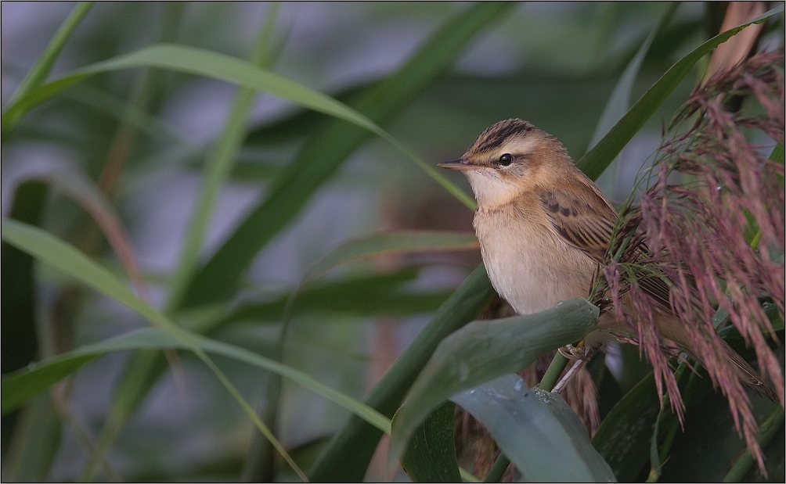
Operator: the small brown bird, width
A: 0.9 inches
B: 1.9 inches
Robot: B
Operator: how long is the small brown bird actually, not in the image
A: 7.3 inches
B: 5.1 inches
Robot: B
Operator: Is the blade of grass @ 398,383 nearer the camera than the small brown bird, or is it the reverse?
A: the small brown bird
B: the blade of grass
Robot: B
